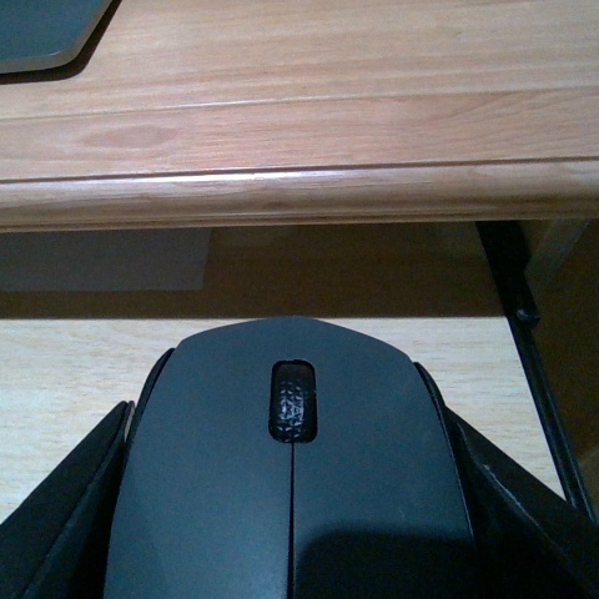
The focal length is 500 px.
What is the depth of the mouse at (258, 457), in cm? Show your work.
Physical span ~ 5.5 cm
Edges: (125, 457), (453, 457)
Apparent span = 453 - 125 = 328 px
Distance = focal length * physical span / apparent span = 500 * 5.5 / 328 = 8.4 cm
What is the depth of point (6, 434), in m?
0.21
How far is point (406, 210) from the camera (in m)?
0.16
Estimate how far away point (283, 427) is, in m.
0.08
